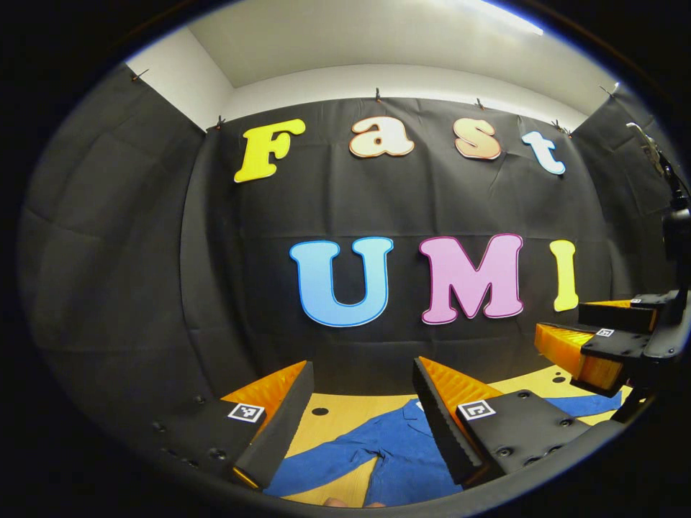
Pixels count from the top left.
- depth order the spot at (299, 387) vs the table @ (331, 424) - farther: the table @ (331, 424)
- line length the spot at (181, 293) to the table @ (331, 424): 0.746 meters
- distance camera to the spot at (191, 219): 0.785 meters
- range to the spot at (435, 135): 0.743 meters
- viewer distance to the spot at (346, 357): 0.727 meters
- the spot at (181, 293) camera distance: 0.723 meters
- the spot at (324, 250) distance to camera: 0.757 meters
